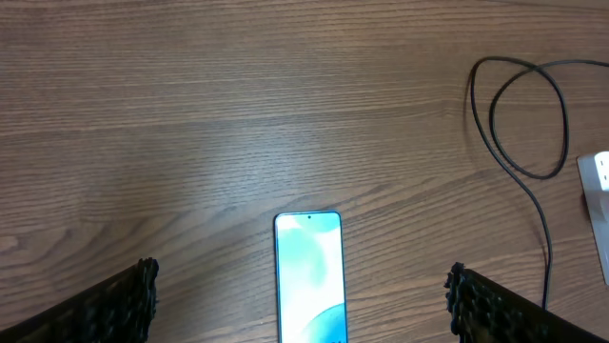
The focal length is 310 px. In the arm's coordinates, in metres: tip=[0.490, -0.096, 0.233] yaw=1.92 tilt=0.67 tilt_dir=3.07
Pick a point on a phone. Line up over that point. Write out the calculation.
Phone: pixel (311, 304)
Going straight down, the gripper lands at: (232, 236)
Gap right in the picture ~ 0.085 m
Gap up in the picture ~ -0.071 m
Picture right, in the arm's axes = (cos(yaw), sin(yaw)) = (cos(1.92), sin(1.92)) = (-0.342, 0.940)
Picture up, in the arm's axes = (-sin(yaw), cos(yaw)) = (-0.940, -0.342)
Move = gap right * picture right + gap up * picture up = 0.085 * (-0.342, 0.940) + (-0.071) * (-0.940, -0.342) = (0.038, 0.104) m
Goal = tip + move = (0.490, -0.096) + (0.038, 0.104) = (0.528, 0.008) m
Length of the move = sqrt(0.038**2 + 0.104**2) = 0.111 m
Lined up before the move (within 0.02 m)? 0.111 >= 0.02, so no
